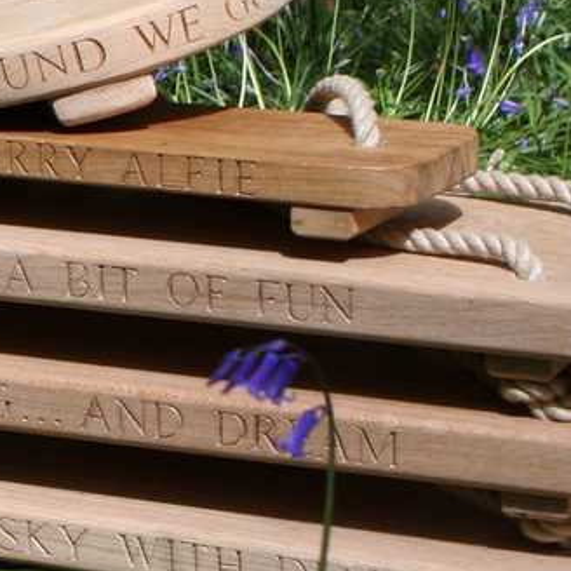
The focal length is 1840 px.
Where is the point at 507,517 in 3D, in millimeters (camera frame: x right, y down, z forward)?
(325, 341, 2733)

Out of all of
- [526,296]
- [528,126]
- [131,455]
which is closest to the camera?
[526,296]

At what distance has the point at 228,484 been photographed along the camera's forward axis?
113 inches

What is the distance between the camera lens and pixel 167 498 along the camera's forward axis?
2811 mm

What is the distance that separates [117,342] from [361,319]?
497 millimetres

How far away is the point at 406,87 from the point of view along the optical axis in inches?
177

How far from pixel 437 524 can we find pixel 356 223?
49 centimetres

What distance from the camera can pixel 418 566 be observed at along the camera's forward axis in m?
2.60

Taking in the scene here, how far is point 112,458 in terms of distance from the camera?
9.72 ft

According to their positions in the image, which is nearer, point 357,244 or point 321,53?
point 357,244

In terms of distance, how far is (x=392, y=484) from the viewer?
288cm

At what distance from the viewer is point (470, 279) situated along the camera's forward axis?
2.55m

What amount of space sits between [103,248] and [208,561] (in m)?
0.48

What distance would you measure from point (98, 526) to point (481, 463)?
58 centimetres

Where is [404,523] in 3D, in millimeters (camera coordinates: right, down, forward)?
(175, 349, 2732)

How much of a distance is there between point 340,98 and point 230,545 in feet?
2.48

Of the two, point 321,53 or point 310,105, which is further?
point 321,53

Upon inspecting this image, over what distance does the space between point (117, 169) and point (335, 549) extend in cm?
62

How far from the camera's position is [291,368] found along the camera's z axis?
1.42m

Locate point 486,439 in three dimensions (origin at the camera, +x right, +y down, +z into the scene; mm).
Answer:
(274, 210, 2535)

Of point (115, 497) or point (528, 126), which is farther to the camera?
point (528, 126)

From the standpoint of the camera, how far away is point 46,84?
8.65ft

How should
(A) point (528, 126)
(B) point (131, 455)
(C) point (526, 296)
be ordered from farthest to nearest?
1. (A) point (528, 126)
2. (B) point (131, 455)
3. (C) point (526, 296)
